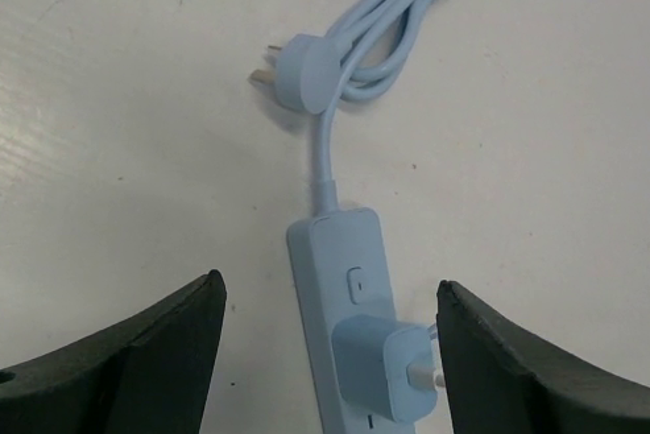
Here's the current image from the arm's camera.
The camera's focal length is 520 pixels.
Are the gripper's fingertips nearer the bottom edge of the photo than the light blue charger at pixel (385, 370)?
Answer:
no
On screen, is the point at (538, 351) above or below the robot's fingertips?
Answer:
below
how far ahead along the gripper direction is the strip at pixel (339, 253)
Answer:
7.4 cm
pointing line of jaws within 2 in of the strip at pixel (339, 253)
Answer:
no
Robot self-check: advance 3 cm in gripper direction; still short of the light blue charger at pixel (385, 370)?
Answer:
no
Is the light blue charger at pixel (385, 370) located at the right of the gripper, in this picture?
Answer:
yes
